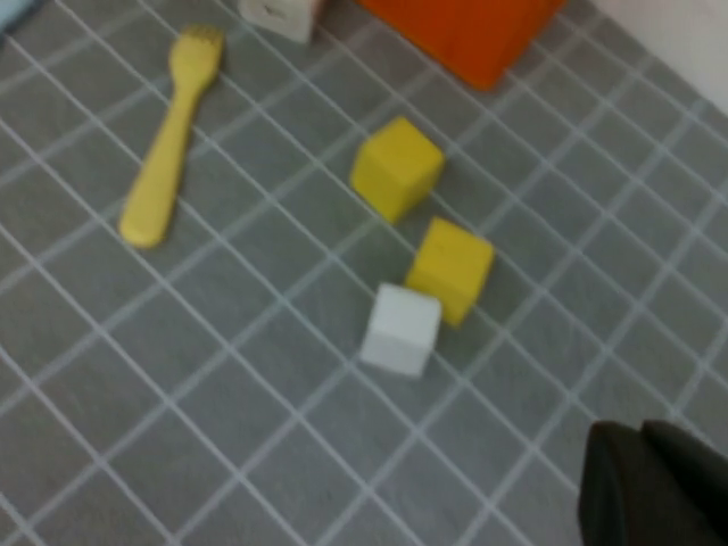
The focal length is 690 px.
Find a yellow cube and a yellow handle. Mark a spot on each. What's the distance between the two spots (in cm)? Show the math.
Yellow cube: pixel (398, 167), depth ≈ 38.1 cm
Yellow handle: pixel (150, 204), depth ≈ 37.1 cm
Gap in the image plane ≈ 13.5 cm
Depth gap = 38.1 - 37.1 = 1.0 cm
Distance = √(gap in the image plane² + depth gap²) = √(13.5² + 1.0²) = 13.5 cm
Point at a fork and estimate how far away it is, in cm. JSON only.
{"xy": [196, 56], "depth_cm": 41.9}
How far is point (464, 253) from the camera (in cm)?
36.6
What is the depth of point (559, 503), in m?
0.358
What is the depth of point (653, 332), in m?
0.417
